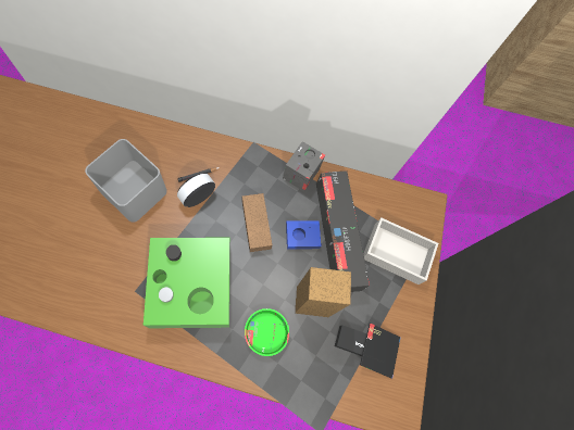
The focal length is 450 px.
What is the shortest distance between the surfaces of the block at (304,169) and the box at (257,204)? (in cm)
7.1
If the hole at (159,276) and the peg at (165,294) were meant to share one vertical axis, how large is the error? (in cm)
4.1
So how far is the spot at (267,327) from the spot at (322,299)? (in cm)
21.6
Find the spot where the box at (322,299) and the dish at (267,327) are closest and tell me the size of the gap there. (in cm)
2.7
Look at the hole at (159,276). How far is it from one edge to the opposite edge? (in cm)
2.9
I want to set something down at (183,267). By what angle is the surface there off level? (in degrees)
0
